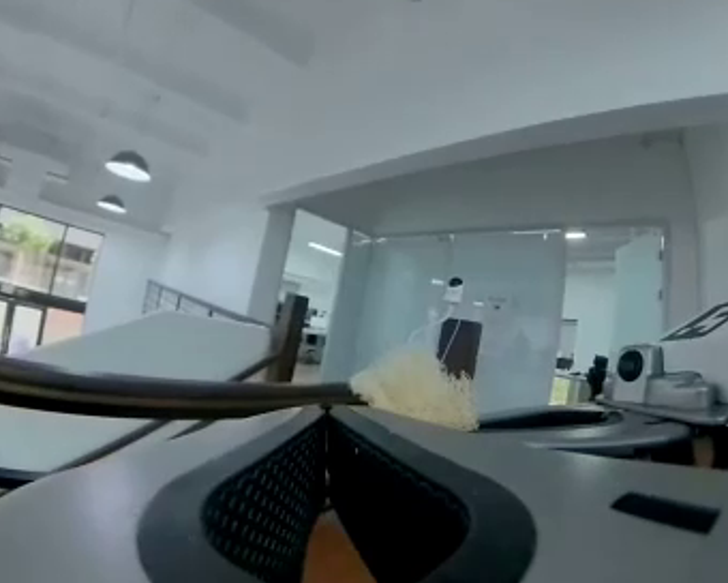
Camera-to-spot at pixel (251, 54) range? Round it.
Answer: 2.8 meters
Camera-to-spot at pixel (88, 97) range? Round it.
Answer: 3.2 meters
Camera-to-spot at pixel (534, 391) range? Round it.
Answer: 3.0 meters
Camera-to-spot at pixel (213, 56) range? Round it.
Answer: 2.8 meters
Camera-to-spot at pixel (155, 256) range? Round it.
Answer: 6.1 meters
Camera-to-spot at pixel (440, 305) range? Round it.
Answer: 3.9 meters
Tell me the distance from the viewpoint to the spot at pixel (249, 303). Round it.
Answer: 3.4 meters
